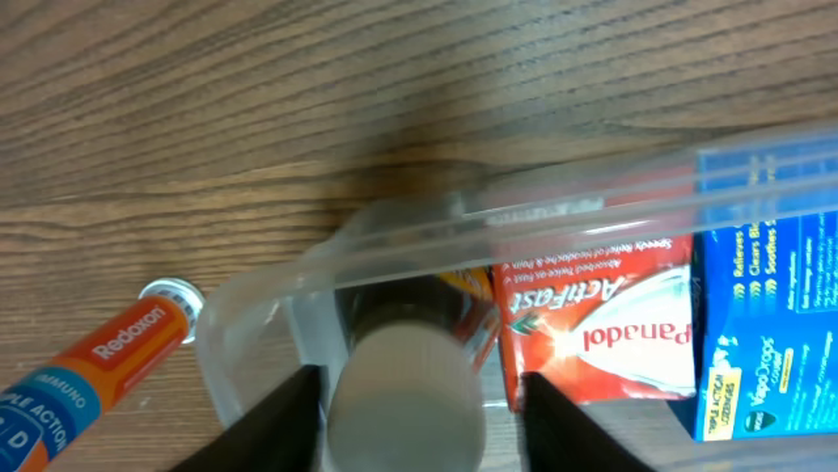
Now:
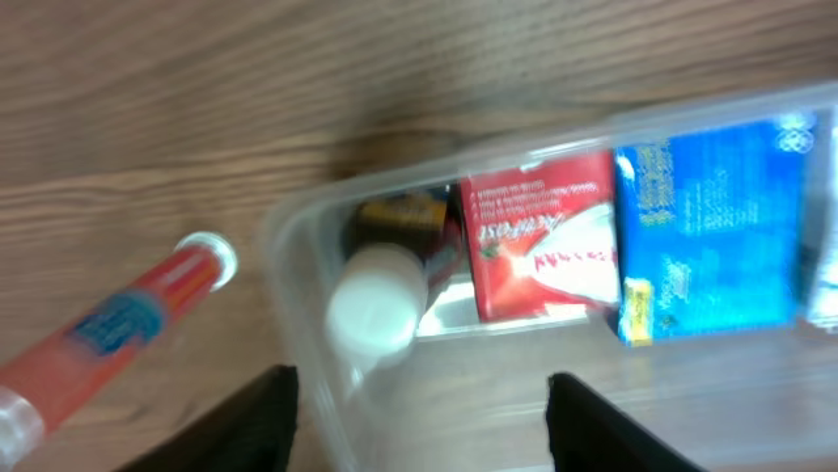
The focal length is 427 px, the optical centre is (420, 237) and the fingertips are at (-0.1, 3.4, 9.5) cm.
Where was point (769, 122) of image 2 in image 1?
out of view
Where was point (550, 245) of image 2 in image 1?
[605, 319]
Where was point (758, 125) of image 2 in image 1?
out of view
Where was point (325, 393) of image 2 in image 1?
out of view
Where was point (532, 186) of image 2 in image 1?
[585, 246]
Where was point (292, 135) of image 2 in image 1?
[277, 164]
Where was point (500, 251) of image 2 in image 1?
[539, 325]
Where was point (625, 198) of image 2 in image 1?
[712, 261]
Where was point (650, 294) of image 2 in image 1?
[739, 385]
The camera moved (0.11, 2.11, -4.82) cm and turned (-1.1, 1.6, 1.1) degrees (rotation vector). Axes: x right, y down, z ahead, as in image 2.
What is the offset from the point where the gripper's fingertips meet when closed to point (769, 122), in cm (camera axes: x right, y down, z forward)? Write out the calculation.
Same point in image 1: out of view, so can't triangulate
Depth ≈ 17.9 cm
Right of the camera ≈ 14.8 cm
Down from the camera ≈ -4.9 cm
From the fingertips = (right, down, depth) − fingertips = (14.8, -4.9, 17.9) − (-0.1, 3.4, 9.5) = (14.9, -8.3, 8.4) cm
Is that point where the fingertips would close? no
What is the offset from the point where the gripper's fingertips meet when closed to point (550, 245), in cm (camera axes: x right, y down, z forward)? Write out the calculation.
Same point in image 1: (605, 319)
Lens distortion: small
Without the rotation = (605, 319) rotated by (1.1, -1.6, -1.1) degrees = (592, 306)
Disparity in y = 306 − 245 = 61 px
Pixels from centre = 306 − 237 = 69 px
Depth = (focal length × move down − pixels from centre × move ahead) / disparity = (427 × 2.11 − 69 × (-4.82)) / 61 = (900.97 − (-332.58)) / 61 = 1233.55 / 61 = 20.2 cm
Right of the camera = (x − centre x) × depth / focal length = (550 − 420) × 20.2 / 427 = 6.1 cm
Down from the camera = (y − centre y) × depth / focal length = (245 − 237) × 20.2 / 427 = 0.4 cm
From the fingertips = (right, down, depth) − fingertips = (6.1, 0.4, 20.2) − (-0.1, 3.4, 9.5) = (6.2, -3.0, 10.7) cm
Is that point where the fingertips would close? no
